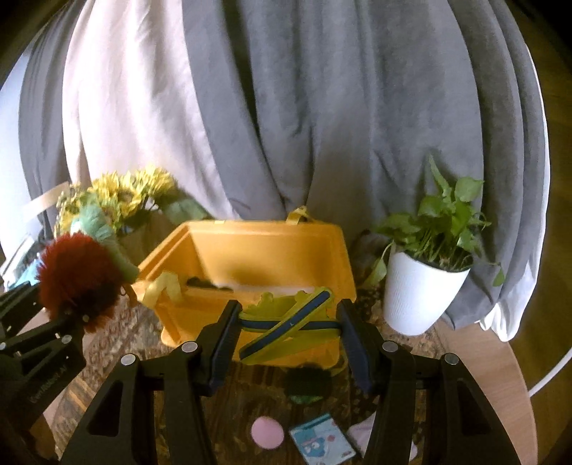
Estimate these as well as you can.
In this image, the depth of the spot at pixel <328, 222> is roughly 39.7 cm.
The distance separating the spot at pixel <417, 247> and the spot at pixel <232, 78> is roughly 38.8 cm.
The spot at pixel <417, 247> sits 27.5 cm from the camera.
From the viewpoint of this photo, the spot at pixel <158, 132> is 34.2 cm away.
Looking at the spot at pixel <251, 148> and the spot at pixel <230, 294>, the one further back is the spot at pixel <251, 148>.
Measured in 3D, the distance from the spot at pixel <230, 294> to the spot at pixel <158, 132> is 36.1 cm.
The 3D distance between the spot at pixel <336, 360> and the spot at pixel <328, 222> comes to 23.6 cm.
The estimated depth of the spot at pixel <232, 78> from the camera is 27.5 cm.
